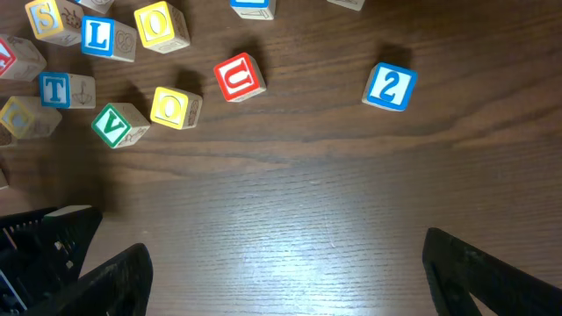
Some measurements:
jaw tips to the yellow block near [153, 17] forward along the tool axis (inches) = 7.1
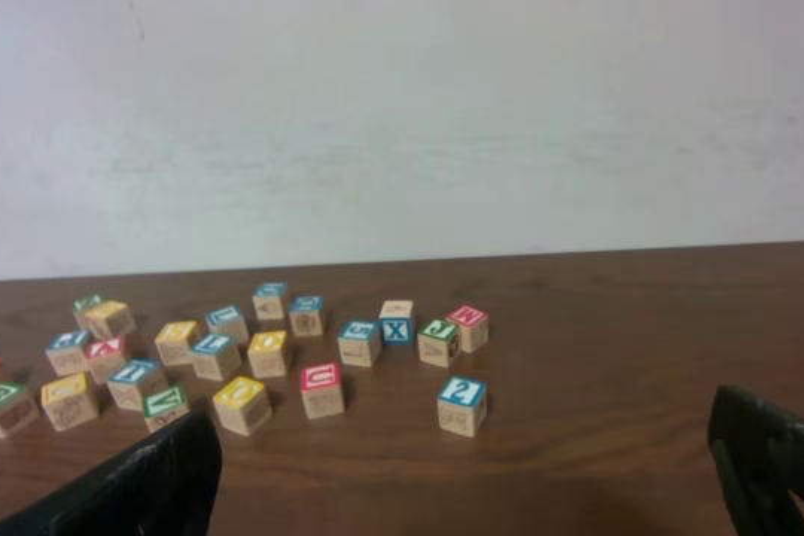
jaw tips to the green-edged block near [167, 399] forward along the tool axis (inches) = 8.9
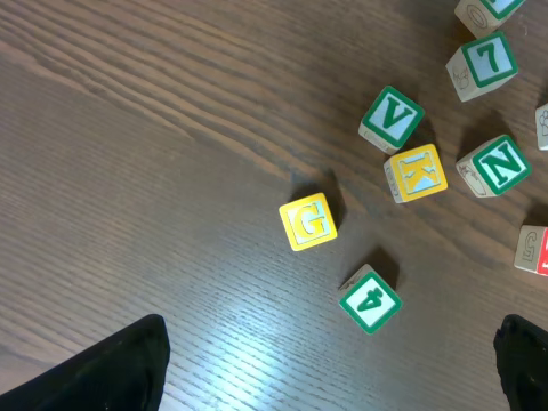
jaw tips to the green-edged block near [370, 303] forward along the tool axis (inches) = 4.4
